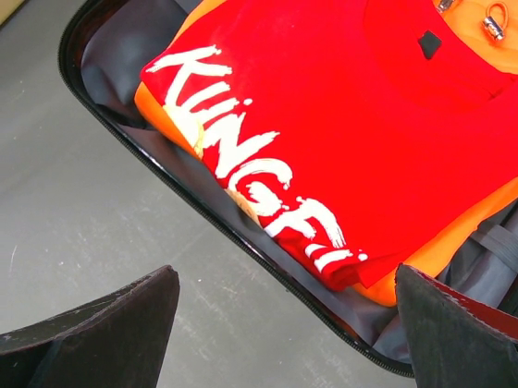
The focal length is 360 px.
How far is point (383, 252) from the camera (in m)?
0.263
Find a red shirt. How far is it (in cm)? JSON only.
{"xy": [361, 136], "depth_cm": 27.3}
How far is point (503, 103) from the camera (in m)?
0.264
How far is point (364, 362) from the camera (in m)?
0.354
